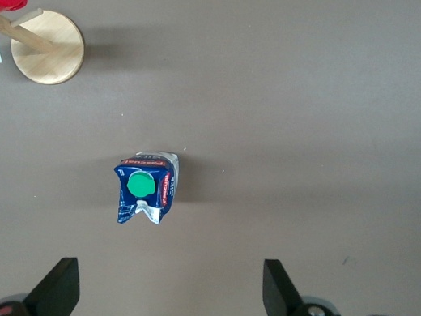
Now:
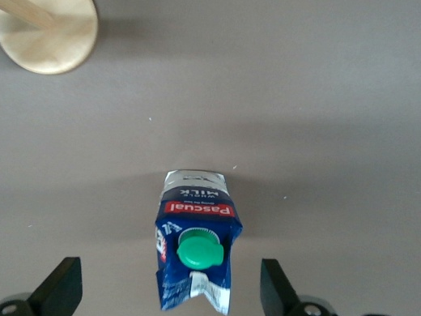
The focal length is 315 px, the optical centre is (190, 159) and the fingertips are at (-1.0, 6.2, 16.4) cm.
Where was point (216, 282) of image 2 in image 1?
[152, 205]
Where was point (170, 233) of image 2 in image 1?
[123, 175]
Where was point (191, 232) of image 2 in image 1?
[135, 173]
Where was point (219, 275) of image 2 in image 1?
[153, 200]
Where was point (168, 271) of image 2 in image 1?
[123, 199]
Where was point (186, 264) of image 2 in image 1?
[132, 193]
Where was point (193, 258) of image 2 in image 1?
[136, 189]
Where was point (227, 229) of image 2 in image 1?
[157, 172]
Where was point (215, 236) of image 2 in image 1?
[150, 176]
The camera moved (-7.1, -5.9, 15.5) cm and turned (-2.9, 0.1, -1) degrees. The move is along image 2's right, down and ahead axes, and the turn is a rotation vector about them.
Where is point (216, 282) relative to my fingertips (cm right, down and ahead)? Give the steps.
Match in image 1: (152, 205)
Lens distortion: small
Without the rotation = (152, 205) rotated by (2.9, -0.1, 1) degrees = (151, 188)
Shift in y = 188 - 282 = -94 px
Pixels from centre = 188 - 159 = 29 px
Depth = (focal length * move down - pixels from centre * move ahead) / shift = (315 * (-5.9) - 29 * 15.5) / (-94) = (-1858.5 - 449.5) / (-94) = -2308 / (-94) = 24.6 cm
Right of the camera = (x - centre x) * depth / focal length = (216 - 190) * 24.6 / 315 = 2.0 cm
Down from the camera = (y - centre y) * depth / focal length = (282 - 159) * 24.6 / 315 = 9.6 cm
Offset = (right, down, depth) - fingertips = (2.0, 9.6, 24.6) - (-1.0, 6.2, 16.4) = (3.0, 3.4, 8.2) cm
Would closing now pinch that exact spot? no
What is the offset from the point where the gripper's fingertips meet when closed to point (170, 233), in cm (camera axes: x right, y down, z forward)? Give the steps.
Match in image 1: (123, 175)
Lens distortion: small
Without the rotation = (123, 175) rotated by (2.9, -0.1, 1) degrees = (122, 158)
Shift in y = 158 - 233 = -75 px
Pixels from centre = 158 - 159 = -1 px
Depth = (focal length * move down - pixels from centre * move ahead) / shift = (315 * (-5.9) - (-1) * 15.5) / (-75) = (-1858.5 - (-15.5)) / (-75) = -1843 / (-75) = 24.6 cm
Right of the camera = (x - centre x) * depth / focal length = (170 - 190) * 24.6 / 315 = -1.6 cm
Down from the camera = (y - centre y) * depth / focal length = (233 - 159) * 24.6 / 315 = 5.8 cm
Offset = (right, down, depth) - fingertips = (-1.6, 5.8, 24.6) - (-1.0, 6.2, 16.4) = (-0.6, -0.4, 8.2) cm
Would closing now pinch that exact spot? no
